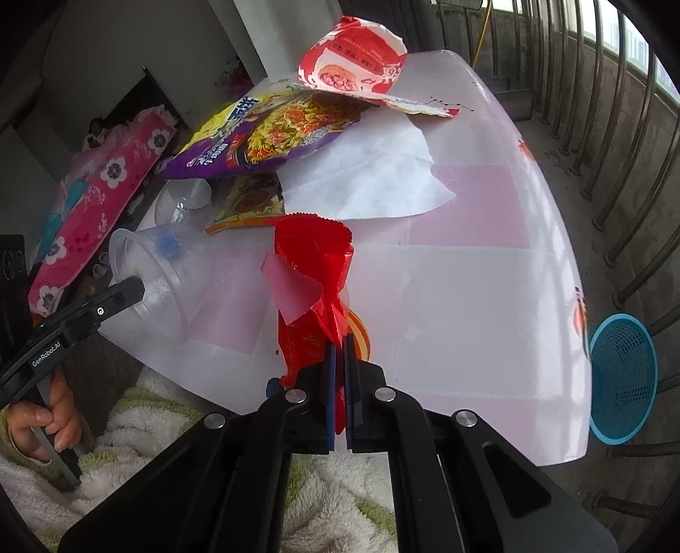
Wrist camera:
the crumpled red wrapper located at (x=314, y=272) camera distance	105 millimeters
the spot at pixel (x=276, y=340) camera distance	171 millimeters
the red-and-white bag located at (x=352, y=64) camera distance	238 millimeters
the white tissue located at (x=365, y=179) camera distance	193 millimeters
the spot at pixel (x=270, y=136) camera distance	196 millimeters
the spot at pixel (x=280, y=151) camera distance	185 millimeters
